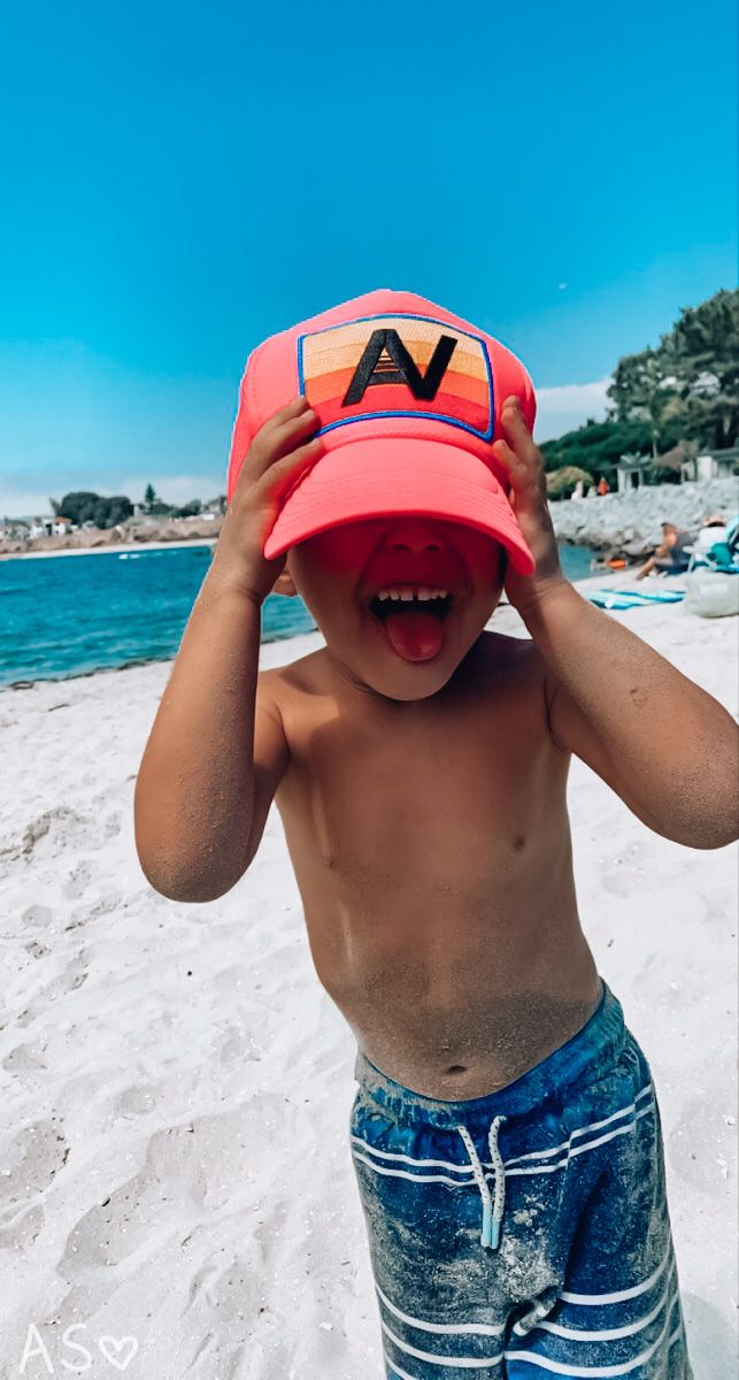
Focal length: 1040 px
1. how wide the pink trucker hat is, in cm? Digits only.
16.5
